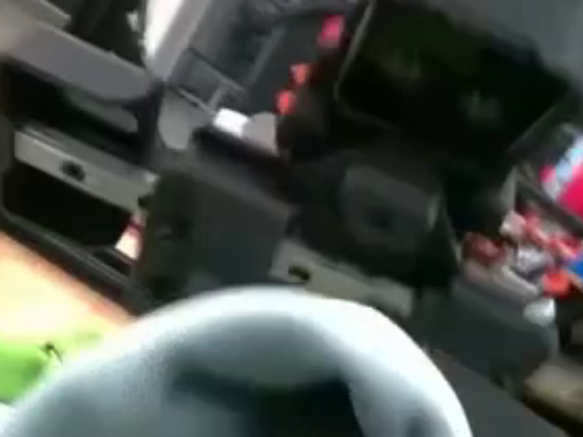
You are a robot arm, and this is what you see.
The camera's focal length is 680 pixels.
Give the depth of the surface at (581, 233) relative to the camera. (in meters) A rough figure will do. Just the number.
2.24
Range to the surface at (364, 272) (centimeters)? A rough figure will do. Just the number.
17
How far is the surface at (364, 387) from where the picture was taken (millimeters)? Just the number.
75
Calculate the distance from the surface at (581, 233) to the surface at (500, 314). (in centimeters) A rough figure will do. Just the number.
229
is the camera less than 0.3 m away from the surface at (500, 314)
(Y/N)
Y.
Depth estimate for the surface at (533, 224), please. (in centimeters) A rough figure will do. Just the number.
223
